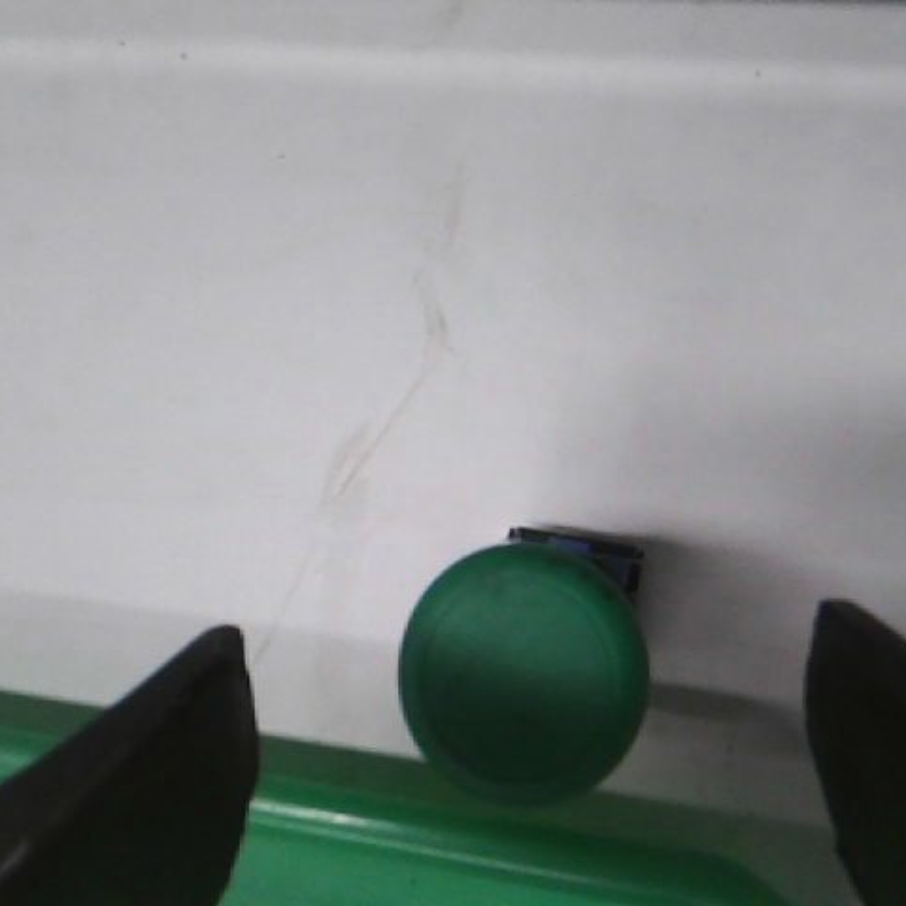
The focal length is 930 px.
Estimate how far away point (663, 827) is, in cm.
20.5
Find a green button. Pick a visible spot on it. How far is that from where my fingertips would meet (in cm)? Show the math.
Where the fingertips would meet: pixel (544, 686), depth ≈ 11.7 cm
Green button: pixel (523, 659), depth ≈ 14.2 cm
Forward = object depth − fingertip depth = 14.2 − 11.7 = 2.5 cm
Right of the fingertips ≈ -0.3 cm
Down from the fingertips ≈ 0.3 cm
Straight-line distance = √(forward² + right² + down²) = √(2.5² + (-0.3)² + 0.3²) = 2.5 cm
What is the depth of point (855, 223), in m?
0.217
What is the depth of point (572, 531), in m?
0.219
